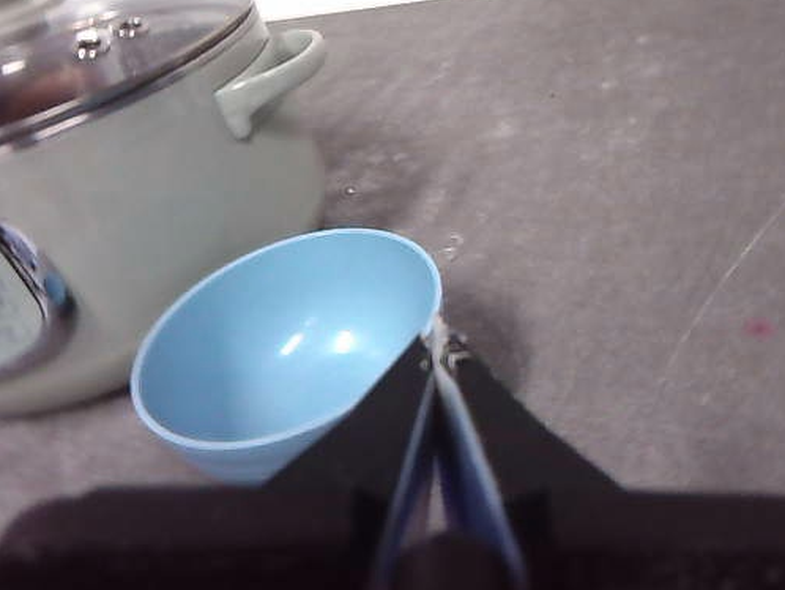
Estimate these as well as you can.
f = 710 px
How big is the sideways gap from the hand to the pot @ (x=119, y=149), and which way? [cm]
12.8 centimeters left or so.

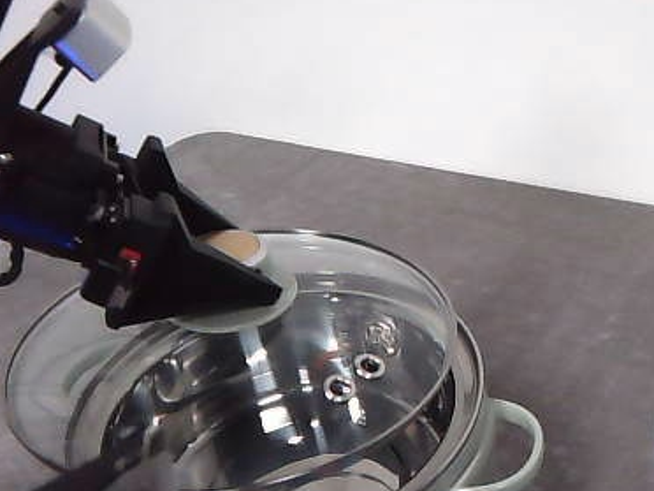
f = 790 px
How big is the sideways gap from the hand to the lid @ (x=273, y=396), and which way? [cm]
9.8 centimeters left or so.

